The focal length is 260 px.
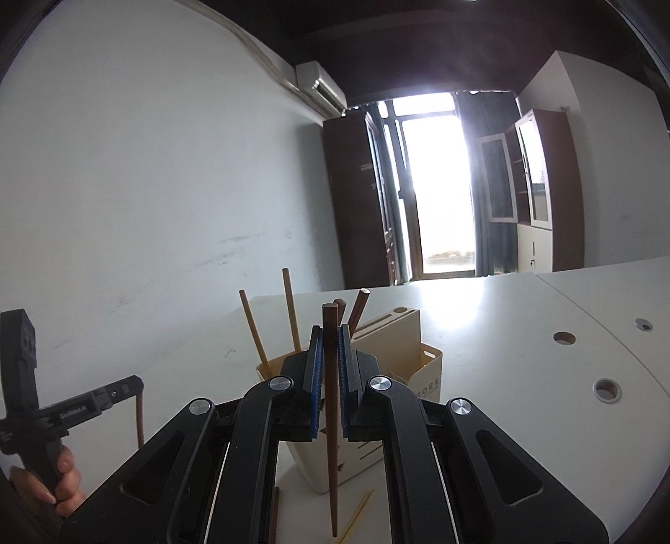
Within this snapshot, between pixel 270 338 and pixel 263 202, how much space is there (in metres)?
0.873

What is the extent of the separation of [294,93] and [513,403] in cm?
228.5

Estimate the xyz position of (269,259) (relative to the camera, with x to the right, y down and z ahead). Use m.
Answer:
(-0.345, -0.082, 1.359)

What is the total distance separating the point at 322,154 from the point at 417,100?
1.786 meters

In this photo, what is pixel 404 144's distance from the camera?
2941 millimetres

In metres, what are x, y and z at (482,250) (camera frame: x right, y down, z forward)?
(1.837, -0.296, 2.785)

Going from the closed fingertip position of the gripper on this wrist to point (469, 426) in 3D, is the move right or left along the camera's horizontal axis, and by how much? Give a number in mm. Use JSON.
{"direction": "right", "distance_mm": 37}

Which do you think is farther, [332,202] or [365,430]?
[332,202]

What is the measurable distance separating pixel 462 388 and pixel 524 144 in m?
2.602

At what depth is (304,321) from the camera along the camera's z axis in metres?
0.782

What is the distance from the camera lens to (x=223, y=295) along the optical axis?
1.011 metres

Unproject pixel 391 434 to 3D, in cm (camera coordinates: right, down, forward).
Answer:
(1.6, 4.4, 5.9)

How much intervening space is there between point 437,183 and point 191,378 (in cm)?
325.2

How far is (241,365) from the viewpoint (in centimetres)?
57.0

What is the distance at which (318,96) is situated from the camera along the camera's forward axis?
1879 millimetres

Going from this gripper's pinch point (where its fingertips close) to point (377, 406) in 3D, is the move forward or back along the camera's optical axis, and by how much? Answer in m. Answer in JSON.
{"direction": "back", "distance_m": 0.055}

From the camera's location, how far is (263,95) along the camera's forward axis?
130.8cm

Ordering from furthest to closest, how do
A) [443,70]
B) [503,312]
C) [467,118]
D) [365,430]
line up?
[467,118] → [443,70] → [503,312] → [365,430]

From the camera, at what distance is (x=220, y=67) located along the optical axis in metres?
0.920

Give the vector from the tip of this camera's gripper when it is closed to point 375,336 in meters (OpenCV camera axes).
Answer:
(0.047, 0.033, 0.155)

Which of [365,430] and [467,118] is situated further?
[467,118]

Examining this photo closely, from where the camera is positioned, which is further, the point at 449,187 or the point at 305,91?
the point at 449,187

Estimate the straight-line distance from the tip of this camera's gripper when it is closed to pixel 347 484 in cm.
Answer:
25.1

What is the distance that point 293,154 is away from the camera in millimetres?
1676

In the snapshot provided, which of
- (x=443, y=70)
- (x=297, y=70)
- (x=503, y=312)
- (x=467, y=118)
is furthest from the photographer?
(x=467, y=118)

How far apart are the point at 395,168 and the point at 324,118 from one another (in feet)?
3.822

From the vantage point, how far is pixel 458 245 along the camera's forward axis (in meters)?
3.047
